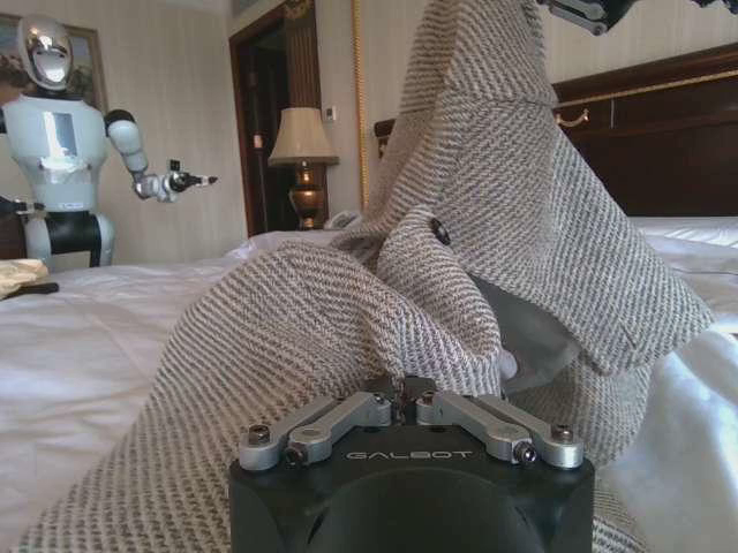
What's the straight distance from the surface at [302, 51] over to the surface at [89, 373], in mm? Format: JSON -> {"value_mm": 2879}
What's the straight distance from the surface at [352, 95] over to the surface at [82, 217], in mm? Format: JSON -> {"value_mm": 1644}
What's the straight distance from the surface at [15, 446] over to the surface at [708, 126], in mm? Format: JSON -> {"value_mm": 1847}
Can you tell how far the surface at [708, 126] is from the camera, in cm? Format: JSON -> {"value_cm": 143.5}
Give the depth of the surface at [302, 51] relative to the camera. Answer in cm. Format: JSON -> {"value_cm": 292.2}
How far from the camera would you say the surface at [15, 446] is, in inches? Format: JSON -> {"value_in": 15.5}
